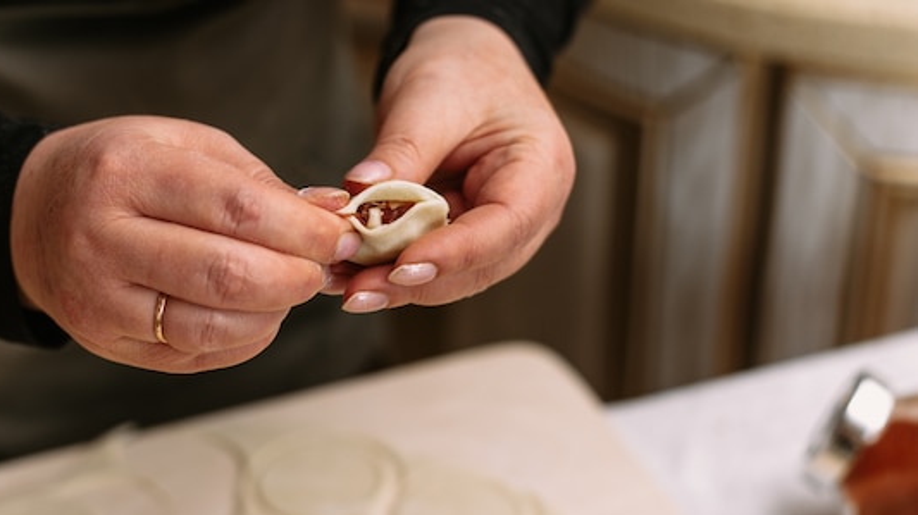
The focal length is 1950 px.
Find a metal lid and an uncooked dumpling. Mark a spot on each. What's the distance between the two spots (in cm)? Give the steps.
Metal lid: pixel (849, 429), depth ≈ 79.7 cm
Uncooked dumpling: pixel (393, 217), depth ≈ 70.9 cm
Gap in the image plane ≈ 20.4 cm
Depth gap = 79.7 − 70.9 = 8.8 cm
Total distance = √(gap in the image plane² + depth gap²) = √(20.4² + 8.8²) = 22.2 cm
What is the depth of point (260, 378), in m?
1.035
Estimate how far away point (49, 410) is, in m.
0.985
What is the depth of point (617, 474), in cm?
87.3
